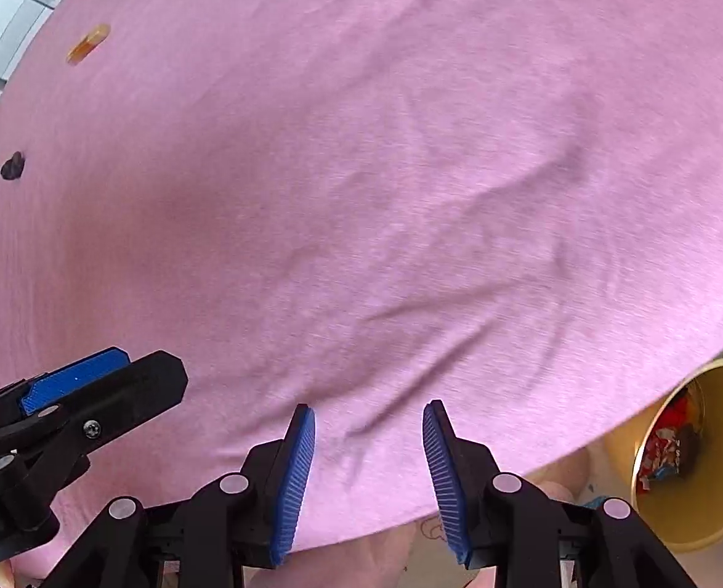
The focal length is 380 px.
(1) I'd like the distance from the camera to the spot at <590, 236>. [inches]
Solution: 6.8 in
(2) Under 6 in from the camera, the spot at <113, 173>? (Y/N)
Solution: N
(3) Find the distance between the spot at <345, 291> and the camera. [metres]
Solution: 0.227 m
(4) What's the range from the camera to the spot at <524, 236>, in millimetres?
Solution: 189 mm
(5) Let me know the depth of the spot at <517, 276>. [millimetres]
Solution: 188 mm
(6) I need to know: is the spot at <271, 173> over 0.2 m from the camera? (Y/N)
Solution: Y
